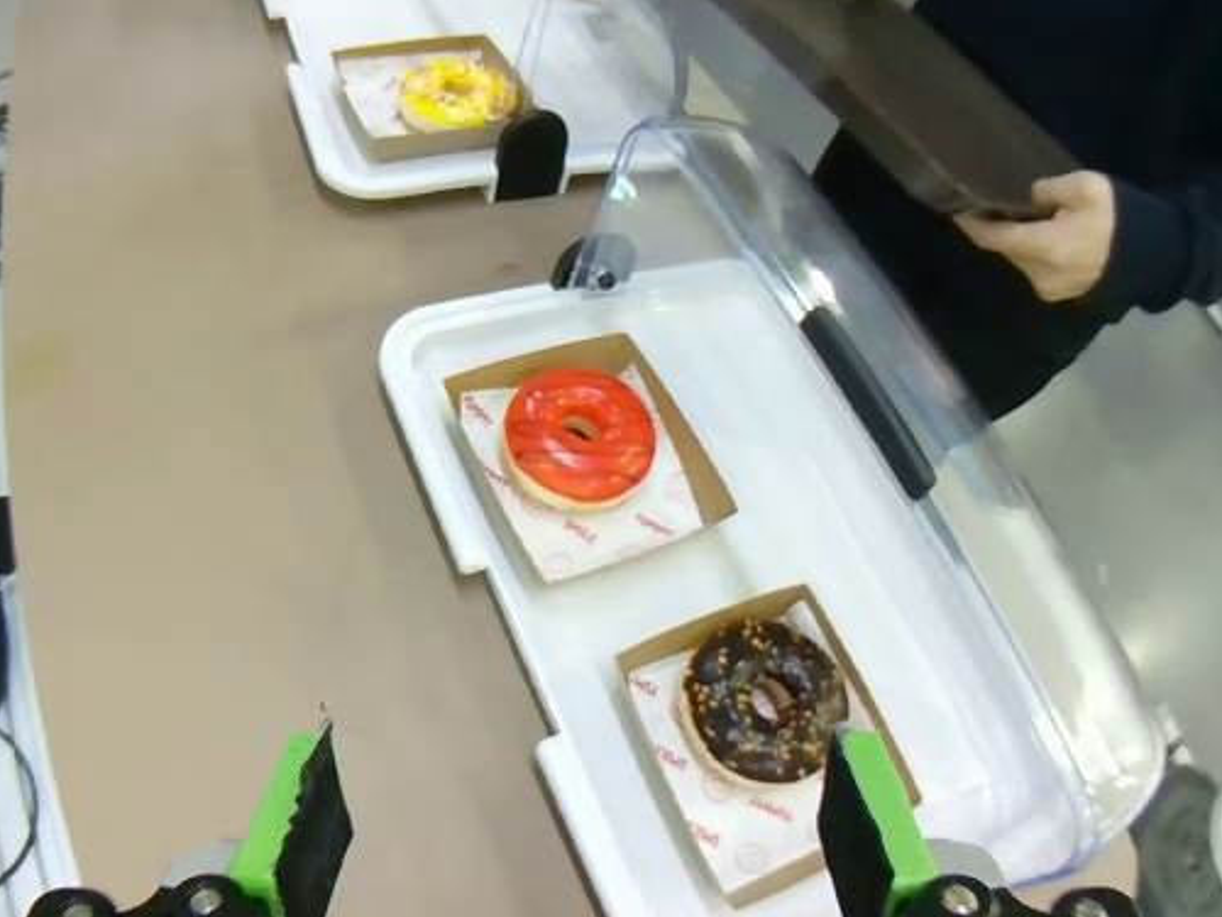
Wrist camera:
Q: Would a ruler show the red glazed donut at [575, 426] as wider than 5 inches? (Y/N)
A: N
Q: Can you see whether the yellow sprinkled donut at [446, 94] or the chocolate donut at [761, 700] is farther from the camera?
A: the yellow sprinkled donut
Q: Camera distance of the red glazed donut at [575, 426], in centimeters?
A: ~51.1 centimeters
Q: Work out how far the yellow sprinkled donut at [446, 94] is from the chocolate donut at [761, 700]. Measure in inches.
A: ~20.3 inches
